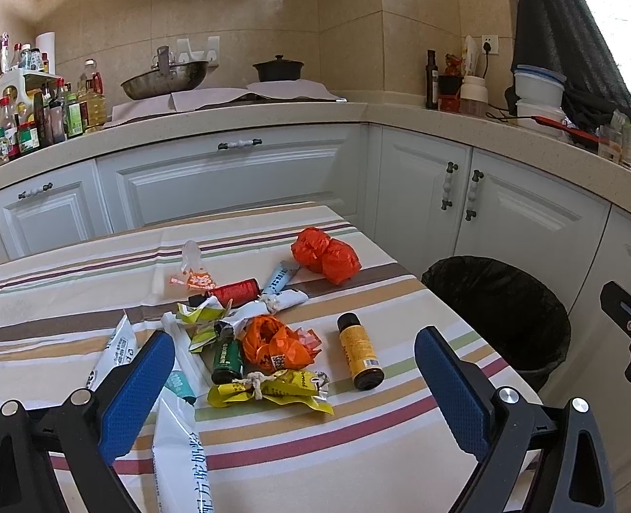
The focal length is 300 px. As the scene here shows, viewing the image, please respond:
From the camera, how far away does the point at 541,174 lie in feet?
1.408

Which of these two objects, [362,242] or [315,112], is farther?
[315,112]

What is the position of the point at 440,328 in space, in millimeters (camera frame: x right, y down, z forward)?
(121, 69, 263)

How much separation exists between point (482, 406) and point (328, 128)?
0.872 metres

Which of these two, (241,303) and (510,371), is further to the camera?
(241,303)

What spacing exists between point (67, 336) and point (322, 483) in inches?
11.26

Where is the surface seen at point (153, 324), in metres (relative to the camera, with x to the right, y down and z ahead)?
(-0.160, 0.069, 0.261)

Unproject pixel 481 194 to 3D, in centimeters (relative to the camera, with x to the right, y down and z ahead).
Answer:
(37.4, -13.6, 58.2)

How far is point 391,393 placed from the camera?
0.673ft

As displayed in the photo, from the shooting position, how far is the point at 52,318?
245mm

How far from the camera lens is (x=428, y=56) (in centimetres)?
87.6

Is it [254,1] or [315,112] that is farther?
[254,1]

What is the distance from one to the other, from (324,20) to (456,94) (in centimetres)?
70.3

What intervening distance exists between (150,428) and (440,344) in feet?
0.649

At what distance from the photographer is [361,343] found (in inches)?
8.81

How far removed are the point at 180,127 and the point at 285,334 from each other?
0.649 m

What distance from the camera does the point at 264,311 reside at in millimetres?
245

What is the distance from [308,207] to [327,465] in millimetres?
441

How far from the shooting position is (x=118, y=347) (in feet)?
0.651

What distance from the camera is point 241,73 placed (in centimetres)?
110.8

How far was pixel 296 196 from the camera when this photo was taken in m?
0.897

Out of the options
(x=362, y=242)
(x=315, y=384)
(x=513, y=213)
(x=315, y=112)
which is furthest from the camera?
(x=315, y=112)

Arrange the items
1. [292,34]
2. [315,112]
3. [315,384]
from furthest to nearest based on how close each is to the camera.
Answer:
[292,34] > [315,112] > [315,384]
